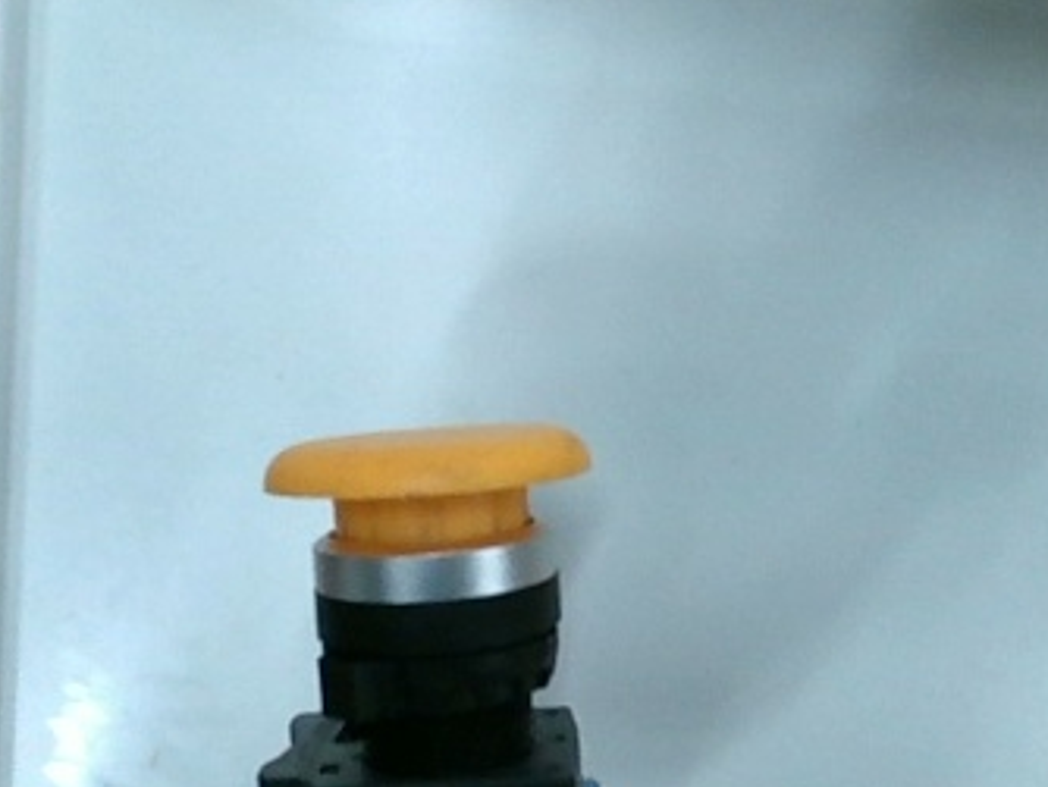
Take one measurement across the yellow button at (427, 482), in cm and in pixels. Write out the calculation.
Real size: about 1.5 cm
Edges: (424, 432), (432, 550)
Apparent size = sqrt((432 - 424)^2 + (550 - 432)^2) = 118 px
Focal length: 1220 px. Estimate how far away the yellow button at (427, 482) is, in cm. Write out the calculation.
Depth = focal length * real size / apparent size = 1220 * 1.5 / 118 = 15.5 cm
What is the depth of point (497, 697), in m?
0.149
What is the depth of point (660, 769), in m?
0.249
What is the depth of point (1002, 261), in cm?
23.4
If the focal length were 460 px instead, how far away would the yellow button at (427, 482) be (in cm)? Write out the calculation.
Depth = focal length * real size / apparent size = 460 * 1.5 / 118 = 5.8 cm
